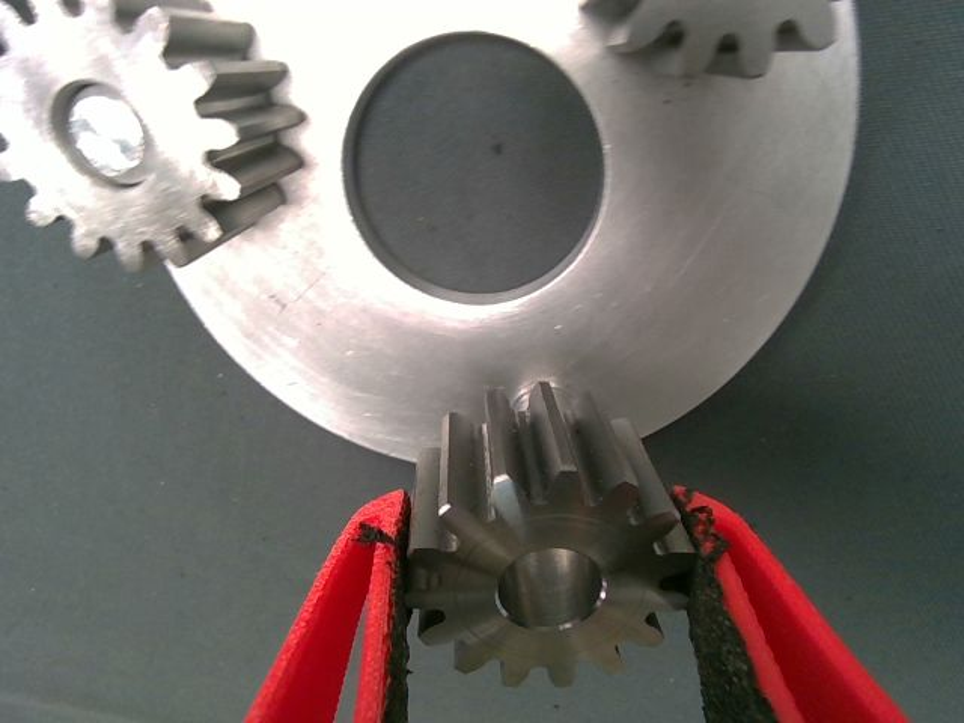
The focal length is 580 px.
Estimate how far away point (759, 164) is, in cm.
11.2
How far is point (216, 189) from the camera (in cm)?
9.2
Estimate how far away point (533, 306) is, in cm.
12.9
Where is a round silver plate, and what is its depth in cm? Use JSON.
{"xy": [728, 169], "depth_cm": 11.3}
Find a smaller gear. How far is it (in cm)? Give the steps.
Position in the image: (550, 549)
Endpoints: (412, 527), (688, 543)
Apparent size = sqrt((688 - 412)^2 + (543 - 527)^2) = 276 px
Real size: about 3.9 cm
Distance = focal length * real size / apparent size = 580 * 3.9 / 276 = 8.2 cm
